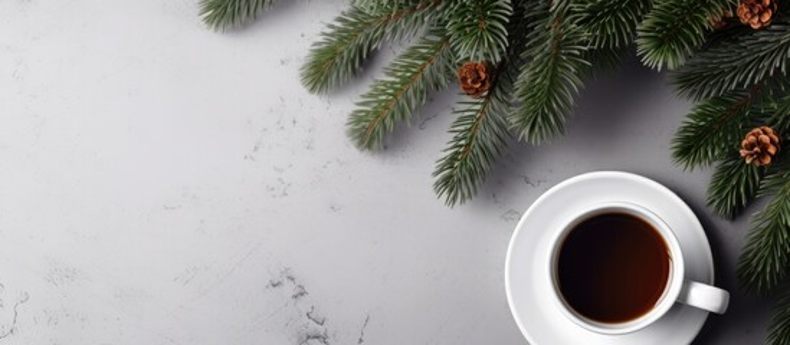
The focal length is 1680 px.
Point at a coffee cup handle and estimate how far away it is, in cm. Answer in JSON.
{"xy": [704, 296], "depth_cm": 105.2}
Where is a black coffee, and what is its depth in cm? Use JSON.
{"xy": [613, 268], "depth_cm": 110.2}
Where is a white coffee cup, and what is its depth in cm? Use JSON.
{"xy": [671, 286], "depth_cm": 107.1}
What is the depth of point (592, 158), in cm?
115.7
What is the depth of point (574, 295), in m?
1.11
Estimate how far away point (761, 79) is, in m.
1.04
